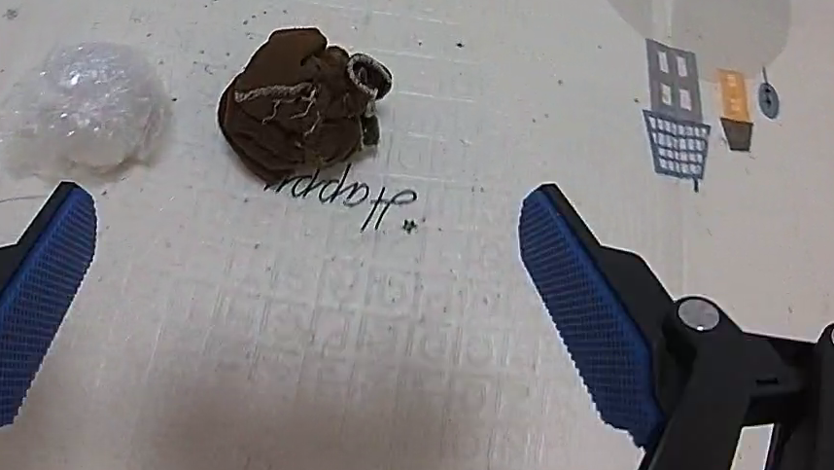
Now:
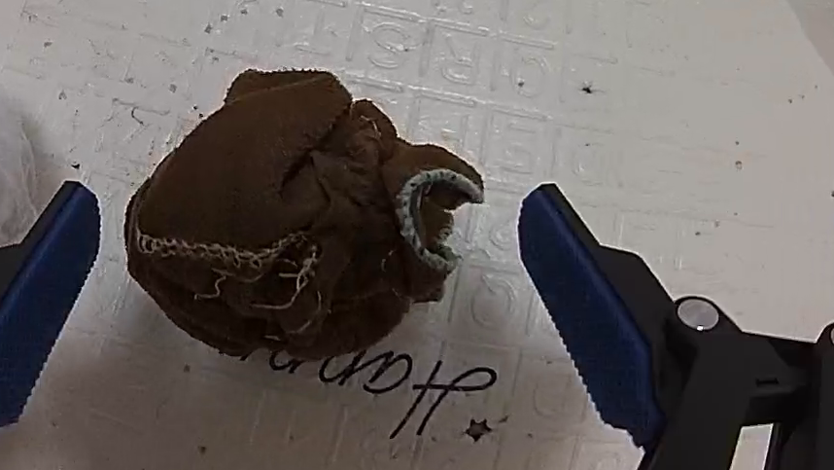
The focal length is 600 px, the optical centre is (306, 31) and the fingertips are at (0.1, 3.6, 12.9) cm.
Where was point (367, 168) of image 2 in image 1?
[334, 61]
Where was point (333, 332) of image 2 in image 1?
[325, 136]
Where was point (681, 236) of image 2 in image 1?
[522, 124]
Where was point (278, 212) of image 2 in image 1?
[299, 73]
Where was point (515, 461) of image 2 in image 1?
[434, 245]
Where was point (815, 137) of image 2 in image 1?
[619, 67]
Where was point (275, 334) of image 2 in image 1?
[298, 140]
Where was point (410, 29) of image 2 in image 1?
[357, 17]
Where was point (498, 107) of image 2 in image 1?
[407, 56]
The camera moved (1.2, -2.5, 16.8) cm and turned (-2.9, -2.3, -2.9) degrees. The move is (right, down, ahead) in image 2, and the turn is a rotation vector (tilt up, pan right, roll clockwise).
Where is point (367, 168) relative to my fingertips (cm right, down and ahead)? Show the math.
Match in image 1: (334, 61)
Lens distortion: small
Without the rotation = (334, 61) rotated by (2.9, 2.3, 2.9) degrees = (357, 33)
Parallax in y = 33 - 168 = -135 px
Pixels from centre = 33 - 31 = 2 px
Depth = (focal length · move down - pixels from centre · move ahead) / parallax = (600 · (-2.5) - 2 · 16.8) / (-135) = (-1500 - 33.6) / (-135) = -1533.6 / (-135) = 11.4 cm
Right of the camera = (x - centre x) · depth / focal length = (367 - 306) · 11.4 / 600 = 1.2 cm
Down from the camera = (y - centre y) · depth / focal length = (168 - 31) · 11.4 / 600 = 2.6 cm
From the fingertips = (right, down, depth) - fingertips = (1.2, 2.6, 11.4) - (0.1, 3.6, 12.9) = (1.1, -1.0, -1.5) cm
Between the fingers? maybe
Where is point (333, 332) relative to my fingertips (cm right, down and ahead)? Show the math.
Match in image 1: (325, 136)
Lens distortion: too large to triangulate
Depth ≈ 11.6 cm
Right of the camera ≈ 0.6 cm
Down from the camera ≈ 6.4 cm
From the fingertips = (right, down, depth) - fingertips = (0.6, 6.4, 11.6) - (0.1, 3.6, 12.9) = (0.5, 2.8, -1.3) cm
Between the fingers? no
